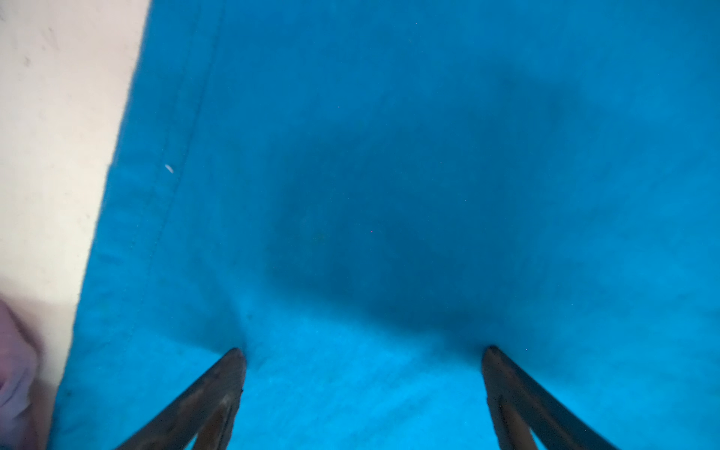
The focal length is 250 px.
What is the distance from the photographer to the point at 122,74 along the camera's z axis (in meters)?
0.081

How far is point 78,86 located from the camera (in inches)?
3.24

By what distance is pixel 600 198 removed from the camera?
0.264 feet

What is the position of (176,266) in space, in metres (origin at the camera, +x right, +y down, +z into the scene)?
(-0.070, 0.016, 0.094)

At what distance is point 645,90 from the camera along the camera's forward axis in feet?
0.239

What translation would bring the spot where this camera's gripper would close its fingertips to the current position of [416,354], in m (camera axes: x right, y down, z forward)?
(0.022, -0.003, 0.002)

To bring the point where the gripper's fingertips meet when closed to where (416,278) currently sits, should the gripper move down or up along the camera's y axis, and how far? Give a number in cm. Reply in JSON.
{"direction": "up", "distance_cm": 3.2}

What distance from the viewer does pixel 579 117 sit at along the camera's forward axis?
76 mm

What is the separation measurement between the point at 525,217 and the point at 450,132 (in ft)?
0.120

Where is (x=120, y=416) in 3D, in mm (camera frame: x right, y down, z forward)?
(-105, 79, 109)

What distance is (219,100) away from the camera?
8.1 cm

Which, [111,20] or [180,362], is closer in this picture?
[111,20]

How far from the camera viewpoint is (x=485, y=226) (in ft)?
0.279

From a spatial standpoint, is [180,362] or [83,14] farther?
[180,362]

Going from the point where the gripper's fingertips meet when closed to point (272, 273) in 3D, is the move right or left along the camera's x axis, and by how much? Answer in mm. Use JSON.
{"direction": "left", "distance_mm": 32}

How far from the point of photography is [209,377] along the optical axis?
78 millimetres

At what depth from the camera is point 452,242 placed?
0.087 m

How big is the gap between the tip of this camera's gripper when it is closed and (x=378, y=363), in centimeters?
0.8

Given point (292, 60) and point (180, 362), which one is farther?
point (180, 362)

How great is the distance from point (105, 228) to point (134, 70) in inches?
2.09

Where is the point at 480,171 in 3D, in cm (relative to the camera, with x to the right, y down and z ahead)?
(3.8, -1.5, 8.1)

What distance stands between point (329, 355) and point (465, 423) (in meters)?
0.062

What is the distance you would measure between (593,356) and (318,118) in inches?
5.01

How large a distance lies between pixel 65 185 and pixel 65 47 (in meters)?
0.042

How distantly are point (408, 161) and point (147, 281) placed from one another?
106mm
